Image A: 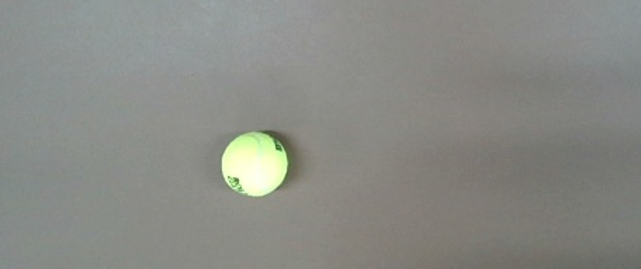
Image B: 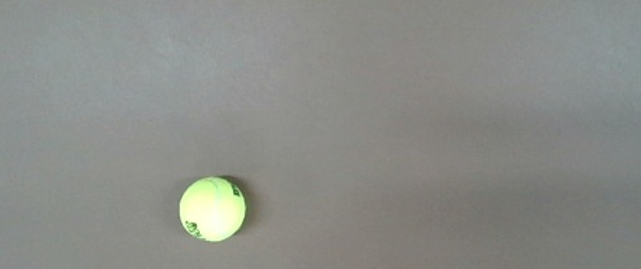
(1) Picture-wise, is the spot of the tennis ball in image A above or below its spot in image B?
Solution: above
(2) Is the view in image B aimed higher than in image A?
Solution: yes
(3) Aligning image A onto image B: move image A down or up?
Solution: down
